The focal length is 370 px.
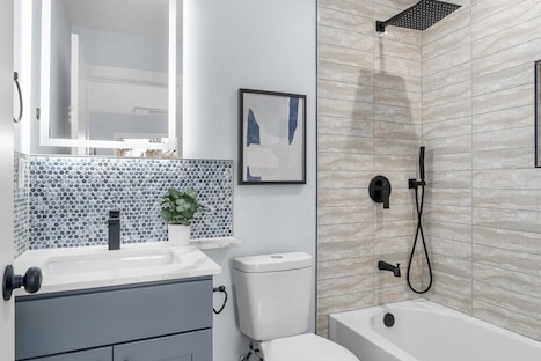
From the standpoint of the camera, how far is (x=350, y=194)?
7.55 ft

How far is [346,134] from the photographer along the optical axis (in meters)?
2.30

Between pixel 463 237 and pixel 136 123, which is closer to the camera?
pixel 136 123

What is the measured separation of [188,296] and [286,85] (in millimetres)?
1357

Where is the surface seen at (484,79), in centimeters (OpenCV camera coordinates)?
(122, -57, 216)

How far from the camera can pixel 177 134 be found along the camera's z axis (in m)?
1.85

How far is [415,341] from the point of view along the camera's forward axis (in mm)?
2286

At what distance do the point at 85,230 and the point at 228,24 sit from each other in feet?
4.22

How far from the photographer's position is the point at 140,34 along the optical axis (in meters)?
1.81

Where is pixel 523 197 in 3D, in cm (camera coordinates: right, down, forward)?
(131, 9, 194)

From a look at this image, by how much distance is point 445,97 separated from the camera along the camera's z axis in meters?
2.40

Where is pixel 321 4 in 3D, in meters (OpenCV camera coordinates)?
(0.30, -1.05, 2.25)

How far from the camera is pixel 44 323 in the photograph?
1.08 m

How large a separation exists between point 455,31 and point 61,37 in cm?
222

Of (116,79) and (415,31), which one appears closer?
(116,79)

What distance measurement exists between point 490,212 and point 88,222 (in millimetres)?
2132

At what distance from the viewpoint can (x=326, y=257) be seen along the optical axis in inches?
87.2

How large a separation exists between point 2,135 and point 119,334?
75 centimetres

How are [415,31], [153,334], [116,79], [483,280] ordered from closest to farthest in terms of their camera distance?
1. [153,334]
2. [116,79]
3. [483,280]
4. [415,31]

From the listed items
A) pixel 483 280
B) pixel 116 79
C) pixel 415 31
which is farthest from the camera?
pixel 415 31

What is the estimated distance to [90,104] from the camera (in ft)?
5.62

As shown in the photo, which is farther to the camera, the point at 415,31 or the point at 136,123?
the point at 415,31

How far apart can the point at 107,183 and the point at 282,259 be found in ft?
3.09
